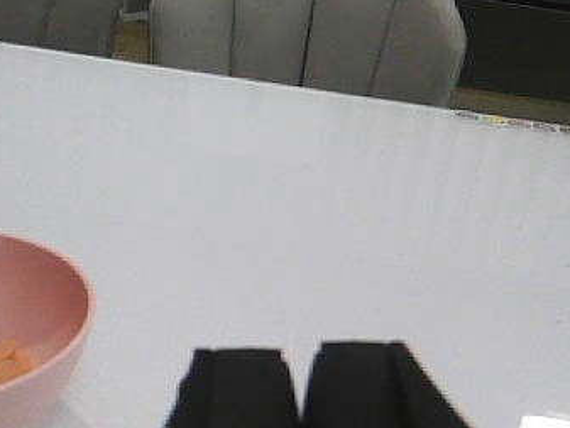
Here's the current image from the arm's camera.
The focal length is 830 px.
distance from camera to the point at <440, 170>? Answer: 73.9 cm.
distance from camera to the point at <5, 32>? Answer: 134.6 cm.
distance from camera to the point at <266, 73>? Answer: 132.2 cm.
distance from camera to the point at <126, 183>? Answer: 62.1 cm.
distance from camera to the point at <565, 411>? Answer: 44.5 cm.
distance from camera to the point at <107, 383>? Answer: 40.9 cm.
